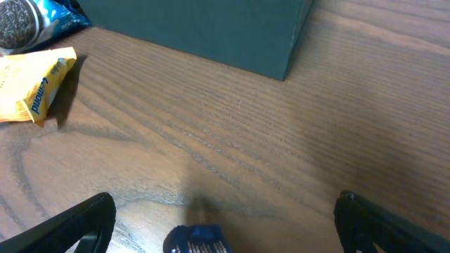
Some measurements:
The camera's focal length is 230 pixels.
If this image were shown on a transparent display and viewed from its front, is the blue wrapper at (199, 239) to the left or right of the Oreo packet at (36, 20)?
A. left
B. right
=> B
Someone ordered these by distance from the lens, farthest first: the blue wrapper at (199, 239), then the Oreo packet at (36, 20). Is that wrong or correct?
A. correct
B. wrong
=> B
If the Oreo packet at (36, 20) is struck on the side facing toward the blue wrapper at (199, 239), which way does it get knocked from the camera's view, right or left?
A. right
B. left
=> B
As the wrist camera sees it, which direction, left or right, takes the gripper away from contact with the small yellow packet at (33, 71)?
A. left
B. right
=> B
